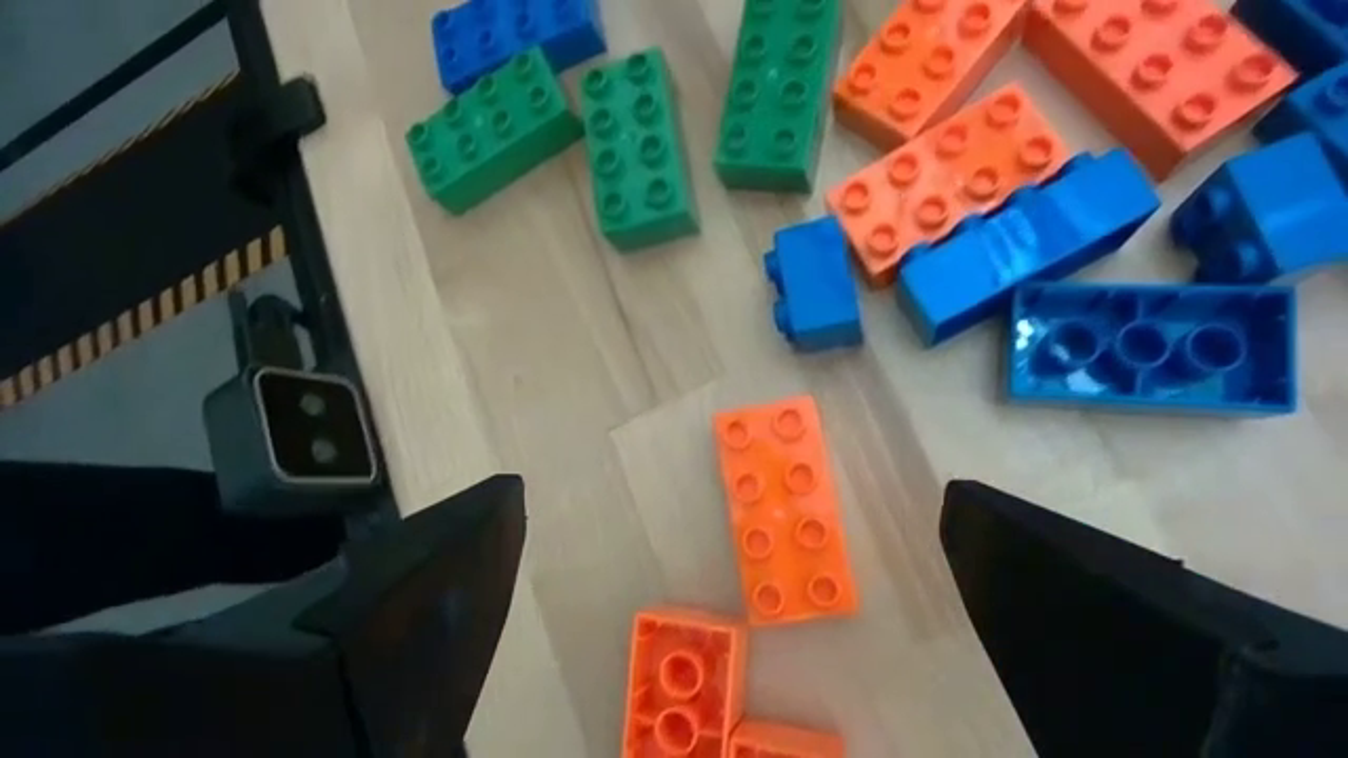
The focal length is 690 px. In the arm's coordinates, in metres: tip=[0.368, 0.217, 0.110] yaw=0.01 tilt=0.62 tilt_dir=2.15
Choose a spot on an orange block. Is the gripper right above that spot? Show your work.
Orange block: pixel (784, 506)
Spot straight below the gripper: (835, 494)
Error right in the picture ≈ -0.015 m
Error up in the picture ≈ -0.004 m
Picture right, in the arm's axes = (cos(yaw), sin(yaw)) = (cos(0.01), sin(0.01)) = (1.000, 0.010)
Picture up, in the arm's axes = (-sin(yaw), cos(yaw)) = (-0.010, 1.000)
Move = error right * picture right + error up * picture up = -0.015 * (1.000, 0.010) + (-0.004) * (-0.010, 1.000) = (-0.015, -0.004) m
Goal = tip + move = (0.368, 0.217) + (-0.015, -0.004) = (0.353, 0.213) m
Length of the move = sqrt((-0.015)^2 + (-0.004)^2) = 0.016 m
Lined up (within 0.02 m)? 0.016 < 0.02, so yes
